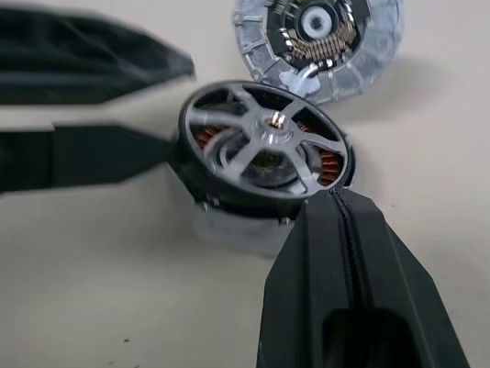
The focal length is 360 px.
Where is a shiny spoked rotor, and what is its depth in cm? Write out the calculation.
Position in the image: (261, 140)
Edges: (186, 104), (347, 180)
Size in pixels = √((347 − 186)² + (180 − 104)²) = 178 px
True size ≈ 8.7 cm
Distance from the camera = focal length × true size / size in pixels = 360 × 8.7 / 178 = 17.6 cm
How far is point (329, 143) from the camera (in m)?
0.187
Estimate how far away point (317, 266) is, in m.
0.065
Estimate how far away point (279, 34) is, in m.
0.209
